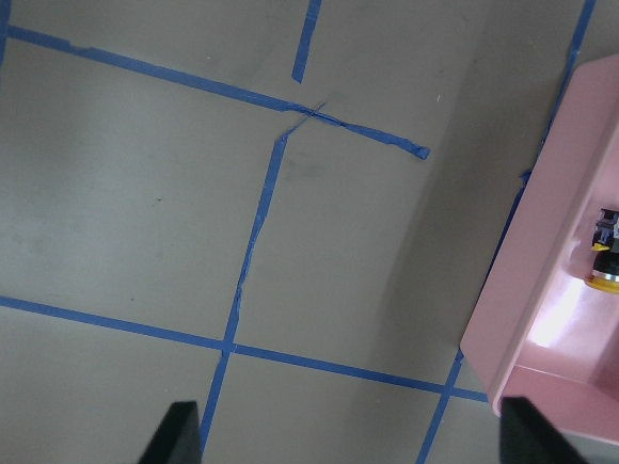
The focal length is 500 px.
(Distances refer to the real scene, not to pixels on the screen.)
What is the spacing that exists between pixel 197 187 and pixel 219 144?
0.142 feet

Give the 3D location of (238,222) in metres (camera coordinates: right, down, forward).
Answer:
(-0.066, -0.009, 0.460)

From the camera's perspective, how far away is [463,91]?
449mm

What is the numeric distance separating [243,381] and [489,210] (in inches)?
11.60

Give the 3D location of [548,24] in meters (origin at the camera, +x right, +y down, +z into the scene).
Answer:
(0.213, -0.186, 0.442)

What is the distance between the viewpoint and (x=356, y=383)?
0.51 meters

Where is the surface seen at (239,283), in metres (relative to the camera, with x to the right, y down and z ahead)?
(-0.067, 0.049, 0.474)

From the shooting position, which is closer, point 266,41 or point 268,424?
point 266,41

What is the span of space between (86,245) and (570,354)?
49.6 centimetres

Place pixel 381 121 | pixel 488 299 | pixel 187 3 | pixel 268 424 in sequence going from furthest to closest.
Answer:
pixel 268 424, pixel 488 299, pixel 381 121, pixel 187 3

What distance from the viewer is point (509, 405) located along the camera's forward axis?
139mm

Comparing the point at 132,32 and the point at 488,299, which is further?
the point at 488,299

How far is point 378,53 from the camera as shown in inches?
17.12

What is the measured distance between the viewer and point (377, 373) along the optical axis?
0.51 meters

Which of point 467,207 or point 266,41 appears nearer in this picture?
point 266,41

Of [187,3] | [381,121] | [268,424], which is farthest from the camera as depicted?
[268,424]

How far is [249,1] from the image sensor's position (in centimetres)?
41.5

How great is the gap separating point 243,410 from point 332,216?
0.719ft

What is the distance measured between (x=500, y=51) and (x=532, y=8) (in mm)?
46

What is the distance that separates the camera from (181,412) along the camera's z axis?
0.450 ft

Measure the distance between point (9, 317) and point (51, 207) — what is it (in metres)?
0.12

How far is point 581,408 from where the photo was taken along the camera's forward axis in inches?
18.82

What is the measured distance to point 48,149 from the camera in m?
0.43
